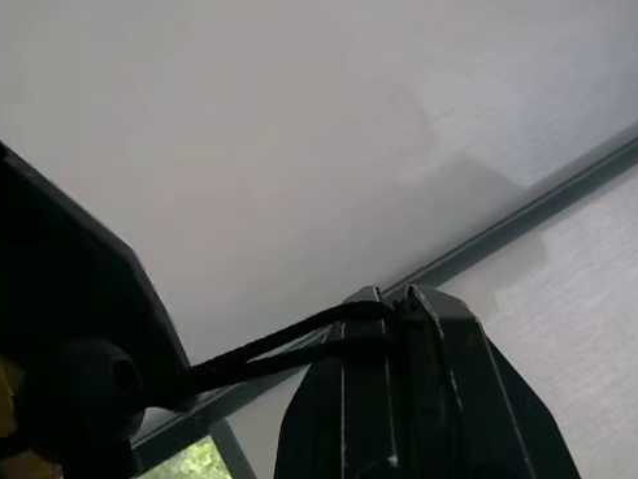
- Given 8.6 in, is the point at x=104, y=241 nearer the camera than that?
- Yes
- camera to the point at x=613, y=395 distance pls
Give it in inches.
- Around 23.6 in
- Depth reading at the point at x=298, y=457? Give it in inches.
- Around 2.5 in
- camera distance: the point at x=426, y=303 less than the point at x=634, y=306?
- Yes
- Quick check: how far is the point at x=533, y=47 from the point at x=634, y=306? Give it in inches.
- Around 14.4 in
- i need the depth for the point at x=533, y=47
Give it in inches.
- Around 27.0 in
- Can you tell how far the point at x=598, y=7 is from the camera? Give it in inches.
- Around 27.4 in
